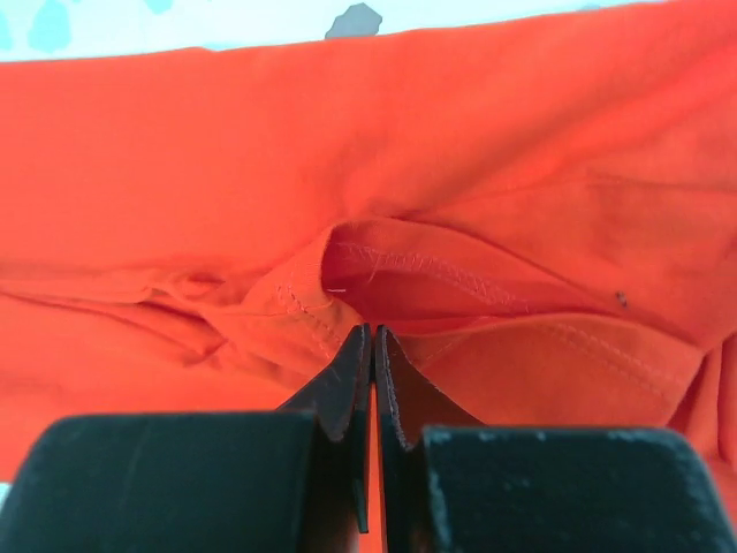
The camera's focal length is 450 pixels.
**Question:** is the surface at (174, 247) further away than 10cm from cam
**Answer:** Yep

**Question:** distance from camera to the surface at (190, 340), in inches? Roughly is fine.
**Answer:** About 8in

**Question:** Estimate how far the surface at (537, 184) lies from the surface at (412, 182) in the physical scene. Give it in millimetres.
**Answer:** About 41mm

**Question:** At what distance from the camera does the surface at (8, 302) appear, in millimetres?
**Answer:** About 216mm

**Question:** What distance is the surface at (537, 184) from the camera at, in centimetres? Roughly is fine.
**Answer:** About 15cm

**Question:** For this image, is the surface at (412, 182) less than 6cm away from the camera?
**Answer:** Nope

